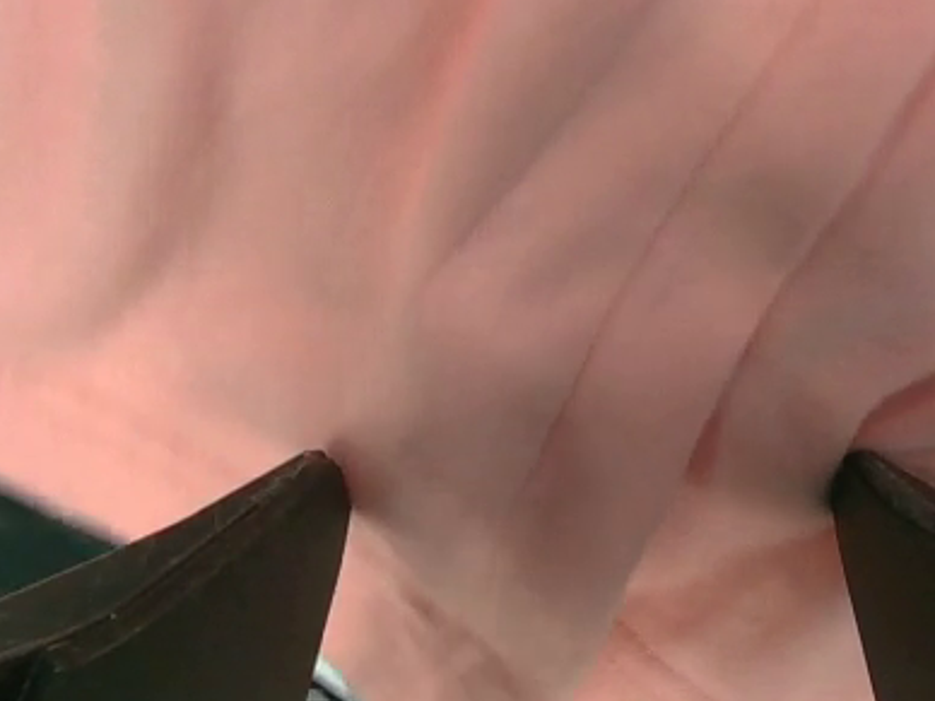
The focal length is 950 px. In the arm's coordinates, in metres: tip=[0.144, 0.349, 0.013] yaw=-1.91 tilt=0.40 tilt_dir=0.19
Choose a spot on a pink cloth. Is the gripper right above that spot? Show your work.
Pink cloth: at (581, 148)
Where the gripper would land: (583, 470)
Offset right in the image ≈ 0.001 m
Offset up in the image ≈ 0.052 m
Image right, in the arm's axes = (cos(yaw), sin(yaw)) = (cos(-1.91), sin(-1.91)) = (-0.333, -0.943)
Image up, in the arm's axes = (-sin(yaw), cos(yaw)) = (0.943, -0.333)
Move = offset right * image right + offset up * image up = 0.001 * (-0.333, -0.943) + 0.052 * (0.943, -0.333) = (0.049, -0.018) m
Goal = tip + move = (0.144, 0.349) + (0.049, -0.018) = (0.193, 0.331) m
Distance to move = sqrt(0.049^2 + (-0.018)^2) = 0.052 m
Lined up (within 0.02 m)? 0.052 >= 0.02, so no
